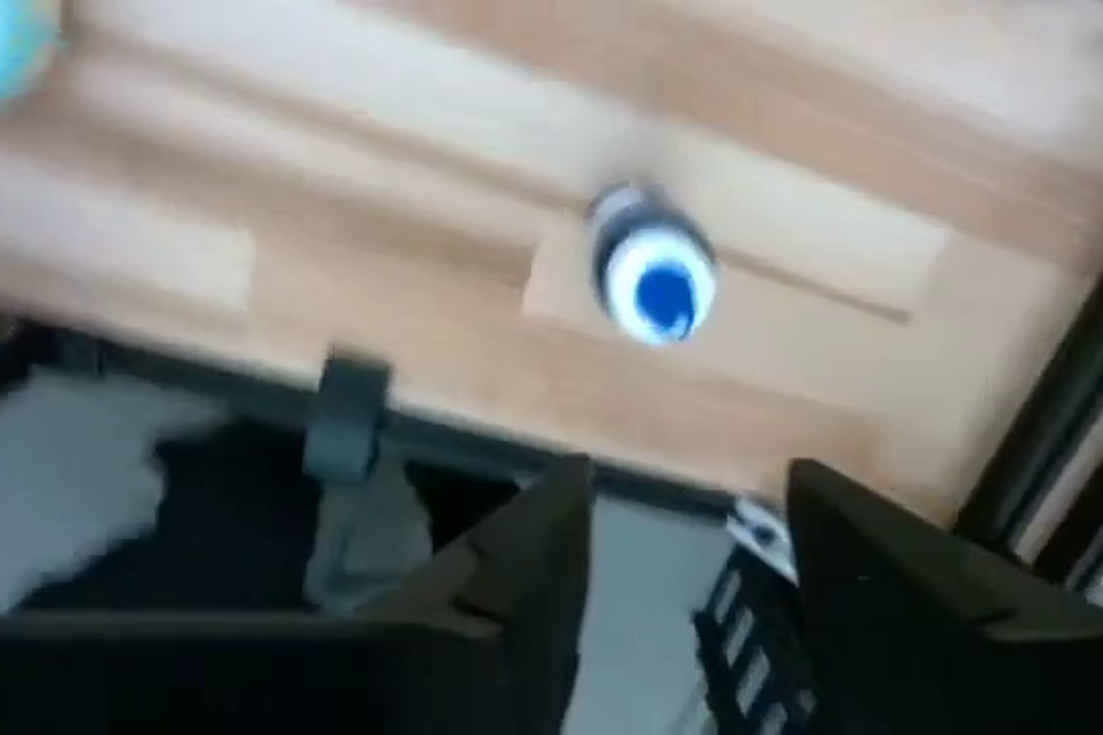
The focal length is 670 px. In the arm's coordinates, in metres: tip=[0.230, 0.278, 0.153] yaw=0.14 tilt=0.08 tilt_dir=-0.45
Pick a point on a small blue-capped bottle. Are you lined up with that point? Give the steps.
Small blue-capped bottle: at (654, 284)
Where the gripper would land: (652, 333)
Error right in the picture ≈ 0.000 m
Error up in the picture ≈ 0.013 m
Picture right, in the arm's axes = (cos(yaw), sin(yaw)) = (cos(0.14), sin(0.14)) = (0.990, 0.140)
Picture up, in the arm's axes = (-sin(yaw), cos(yaw)) = (-0.140, 0.990)
Move = error right × picture right + error up × picture up = 0.000 × (0.990, 0.140) + 0.013 × (-0.140, 0.990) = (-0.002, 0.013) m
Target = tip + move = (0.230, 0.278) + (-0.002, 0.013) = (0.228, 0.291) m
Distance to move = √((-0.002)² + 0.013²) = 0.013 m
Lined up (within 0.02 m)? 0.013 < 0.02, so yes
